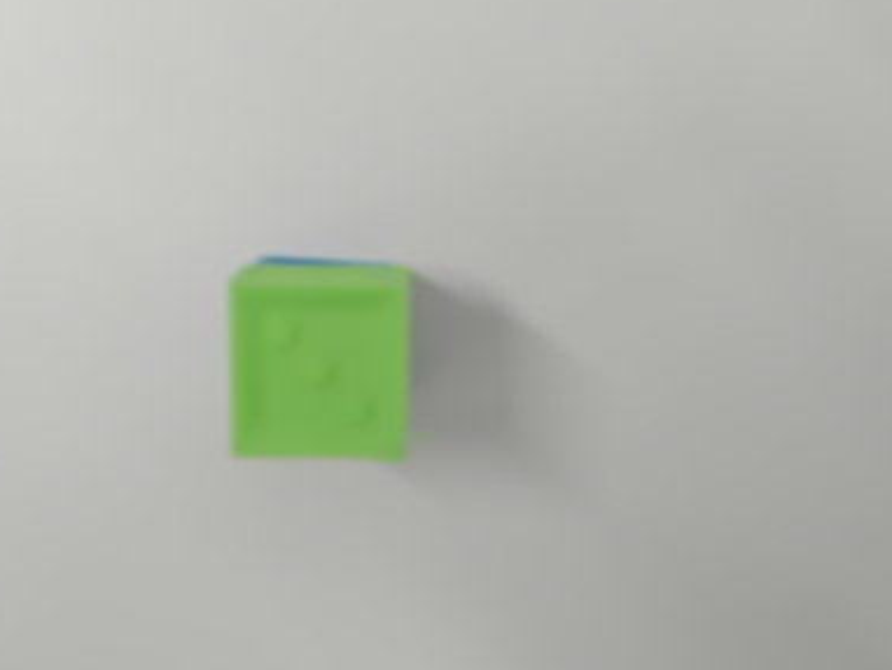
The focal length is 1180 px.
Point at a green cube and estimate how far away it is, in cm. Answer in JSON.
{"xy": [318, 325], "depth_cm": 34.9}
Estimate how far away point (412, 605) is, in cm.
48.2
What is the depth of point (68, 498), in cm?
46.9
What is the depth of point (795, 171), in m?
0.44
